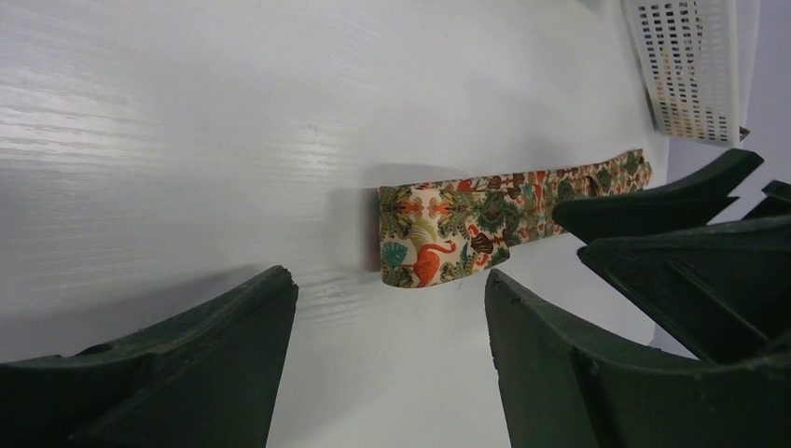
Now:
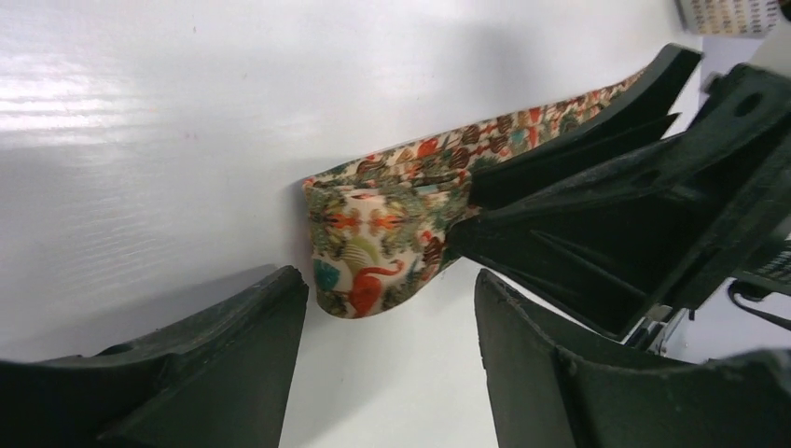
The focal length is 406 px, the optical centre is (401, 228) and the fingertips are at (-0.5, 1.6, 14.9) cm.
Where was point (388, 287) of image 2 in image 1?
[445, 262]
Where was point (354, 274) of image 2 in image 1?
[418, 250]
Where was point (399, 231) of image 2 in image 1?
[451, 216]
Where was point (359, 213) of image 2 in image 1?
[421, 200]
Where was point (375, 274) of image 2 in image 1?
[434, 250]
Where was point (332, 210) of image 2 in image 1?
[401, 199]
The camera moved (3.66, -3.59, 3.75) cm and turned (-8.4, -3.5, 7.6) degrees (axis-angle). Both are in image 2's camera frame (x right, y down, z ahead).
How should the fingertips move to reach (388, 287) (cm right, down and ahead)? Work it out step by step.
Same point in image 1: (445, 262)
Lens distortion: small
Corrected for the turn = (445, 262) rotated by (8.4, 3.5, -7.6) degrees = (470, 195)
Disparity in y = 195 - 287 = -92 px
Pixels from centre = 195 - 228 = -33 px
Depth = (focal length · move down - pixels from centre · move ahead) / disparity = (406 · (-3.59) - (-33) · 3.75) / (-92) = (-1457.54 - (-123.75)) / (-92) = -1333.79 / (-92) = 14.5 cm
Right of the camera = (x - centre x) · depth / focal length = (388 - 401) · 14.5 / 406 = -0.5 cm
Down from the camera = (y - centre y) · depth / focal length = (287 - 228) · 14.5 / 406 = 2.1 cm
From the fingertips = (right, down, depth) - fingertips = (-0.5, 2.1, 14.5) - (-0.5, 1.6, 14.9) = (0.0, 0.5, -0.4) cm
Between the fingers? yes
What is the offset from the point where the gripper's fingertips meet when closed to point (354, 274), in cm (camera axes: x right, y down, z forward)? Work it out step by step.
Same point in image 1: (418, 250)
Lens distortion: small
Corrected for the turn = (418, 250) rotated by (8.4, 3.5, -7.6) degrees = (442, 186)
Disparity in x = 442 - 354 = 88 px
Pixels from centre = 442 - 401 = 41 px
Depth = (focal length · move right - pixels from centre · move ahead) / disparity = (406 · 3.66 - 41 · 3.75) / 88 = (1485.96 - 153.75) / 88 = 1332.21 / 88 = 15.1 cm
Right of the camera = (x - centre x) · depth / focal length = (354 - 401) · 15.1 / 406 = -1.7 cm
Down from the camera = (y - centre y) · depth / focal length = (274 - 228) · 15.1 / 406 = 1.7 cm
From the fingertips = (right, down, depth) - fingertips = (-1.7, 1.7, 15.1) - (-0.5, 1.6, 14.9) = (-1.2, 0.1, 0.2) cm
Between the fingers? yes
